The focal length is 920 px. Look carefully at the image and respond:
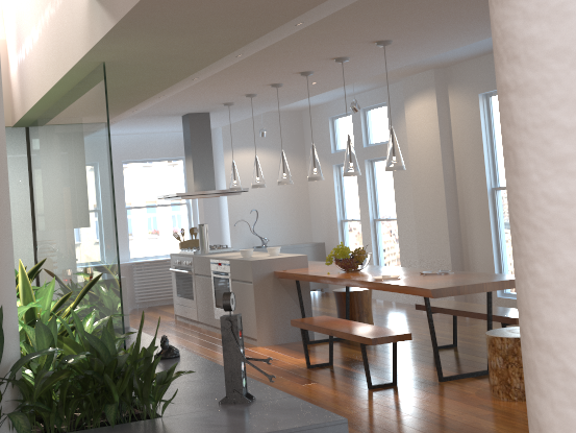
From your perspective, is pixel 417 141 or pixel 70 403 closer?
pixel 70 403

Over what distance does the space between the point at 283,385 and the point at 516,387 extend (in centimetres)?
180

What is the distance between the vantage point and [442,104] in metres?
10.3

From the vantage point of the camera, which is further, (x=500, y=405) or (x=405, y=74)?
(x=405, y=74)

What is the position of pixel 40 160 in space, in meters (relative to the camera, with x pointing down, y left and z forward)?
(-0.49, 2.16, 7.92)

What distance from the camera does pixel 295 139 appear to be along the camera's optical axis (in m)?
13.9

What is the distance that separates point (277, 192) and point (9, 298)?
9501 mm

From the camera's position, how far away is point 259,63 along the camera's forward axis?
7564mm

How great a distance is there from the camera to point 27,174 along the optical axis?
858cm

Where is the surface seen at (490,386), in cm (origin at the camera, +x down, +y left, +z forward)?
(116, -138, 650)

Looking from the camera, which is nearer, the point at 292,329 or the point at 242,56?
the point at 242,56

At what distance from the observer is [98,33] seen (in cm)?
464

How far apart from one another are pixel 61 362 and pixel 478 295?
6412 millimetres

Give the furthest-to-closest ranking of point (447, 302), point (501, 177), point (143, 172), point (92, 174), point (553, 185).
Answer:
point (143, 172)
point (501, 177)
point (447, 302)
point (92, 174)
point (553, 185)

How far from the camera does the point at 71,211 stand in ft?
21.7

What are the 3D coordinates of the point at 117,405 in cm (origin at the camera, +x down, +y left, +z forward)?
(89, 81, 441)

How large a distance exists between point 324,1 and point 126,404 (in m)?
2.15

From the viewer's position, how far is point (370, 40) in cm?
691

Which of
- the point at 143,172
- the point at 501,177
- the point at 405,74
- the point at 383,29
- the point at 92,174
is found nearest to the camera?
the point at 92,174

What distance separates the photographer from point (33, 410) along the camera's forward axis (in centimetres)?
419

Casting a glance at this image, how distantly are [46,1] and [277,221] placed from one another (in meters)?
7.94

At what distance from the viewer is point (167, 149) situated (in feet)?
44.8

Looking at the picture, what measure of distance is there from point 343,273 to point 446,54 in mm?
2651
